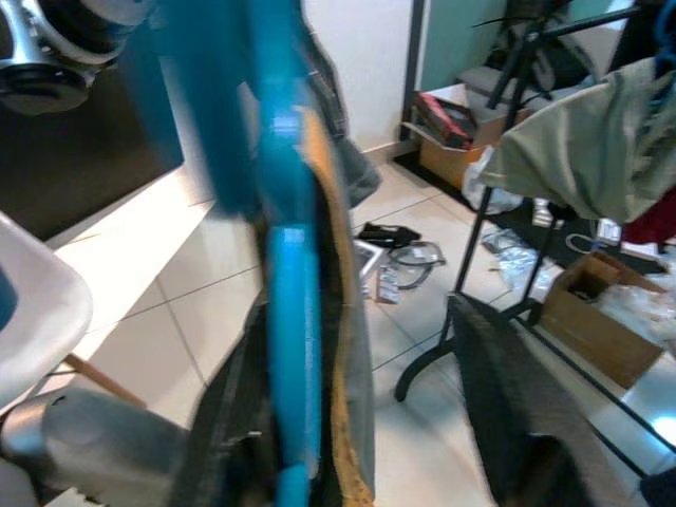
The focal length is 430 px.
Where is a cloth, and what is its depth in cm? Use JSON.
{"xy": [595, 153], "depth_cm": 55.2}
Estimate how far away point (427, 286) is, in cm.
141.5
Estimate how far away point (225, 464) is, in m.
0.062
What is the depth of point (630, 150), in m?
0.524
